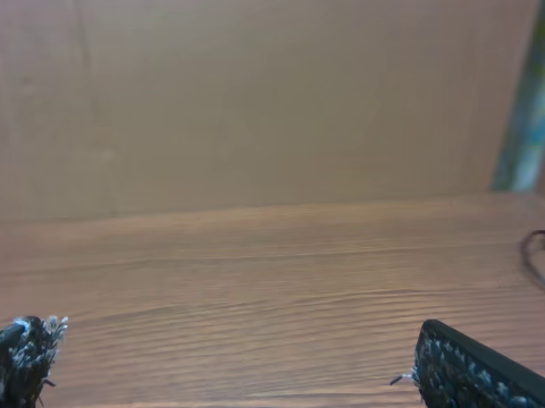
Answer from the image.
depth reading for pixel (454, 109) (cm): 63.1
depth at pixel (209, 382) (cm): 31.2
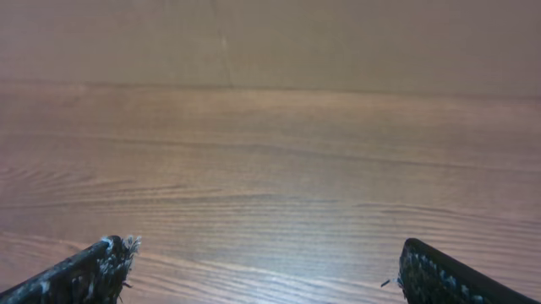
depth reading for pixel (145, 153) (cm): 53.5
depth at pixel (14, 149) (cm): 56.9
